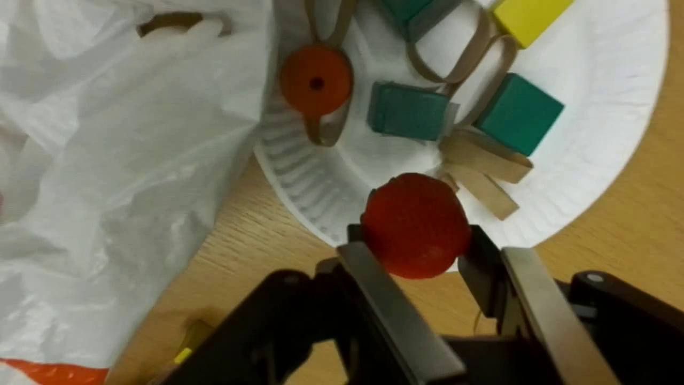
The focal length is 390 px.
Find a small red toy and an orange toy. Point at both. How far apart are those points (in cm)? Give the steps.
Small red toy: at (414, 221), depth ≈ 15.1 cm
Orange toy: at (317, 68), depth ≈ 19.5 cm
Difference across the image ≈ 8.3 cm
Depth difference = 19.5 − 15.1 = 4.4 cm
Straight-line distance = √(difference across the image² + depth difference²) = √(8.3² + 4.4²) = 9.4 cm
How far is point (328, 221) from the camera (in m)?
0.23
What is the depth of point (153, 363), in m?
0.29
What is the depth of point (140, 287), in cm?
14.2
